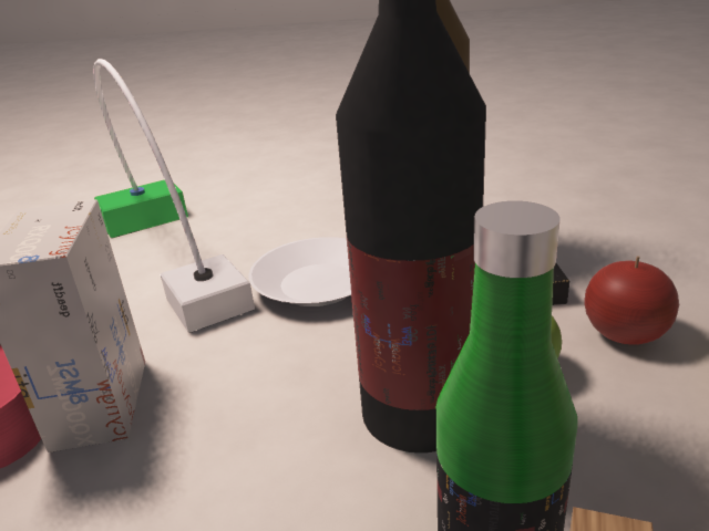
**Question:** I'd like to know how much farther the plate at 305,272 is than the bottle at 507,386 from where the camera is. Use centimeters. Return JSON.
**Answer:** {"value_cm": 43.1}

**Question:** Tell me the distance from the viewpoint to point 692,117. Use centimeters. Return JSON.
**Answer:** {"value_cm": 106.1}

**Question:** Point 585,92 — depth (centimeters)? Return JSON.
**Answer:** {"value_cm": 126.5}

